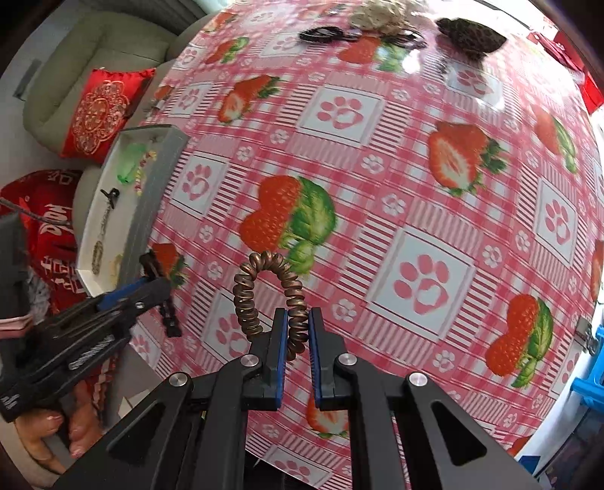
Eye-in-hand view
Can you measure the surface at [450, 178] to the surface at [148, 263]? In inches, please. 10.0 in
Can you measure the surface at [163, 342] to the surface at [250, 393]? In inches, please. 9.9 in
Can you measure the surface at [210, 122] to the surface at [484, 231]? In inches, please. 13.0 in
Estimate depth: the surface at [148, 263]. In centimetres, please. 15.1 cm
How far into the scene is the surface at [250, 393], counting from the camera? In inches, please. 2.5 in
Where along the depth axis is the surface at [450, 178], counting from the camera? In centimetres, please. 15.8 cm
